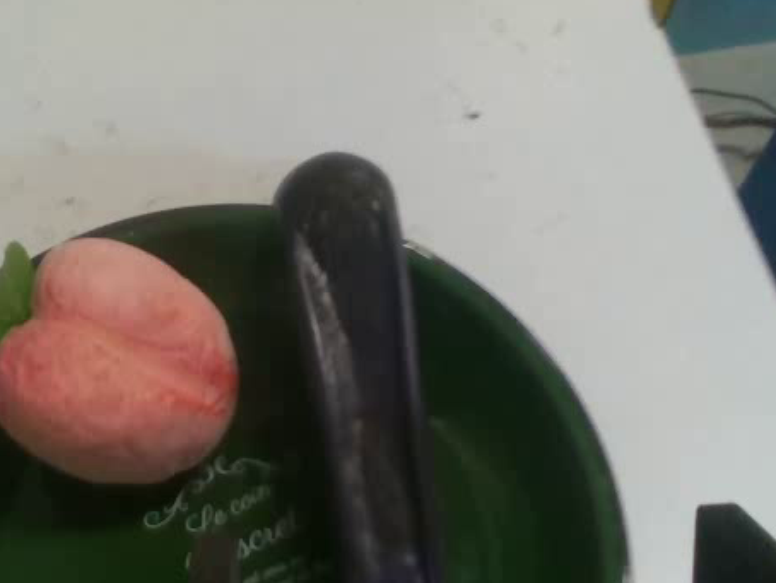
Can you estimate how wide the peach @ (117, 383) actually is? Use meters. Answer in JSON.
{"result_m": 0.065}
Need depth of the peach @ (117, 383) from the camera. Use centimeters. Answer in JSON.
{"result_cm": 29.1}
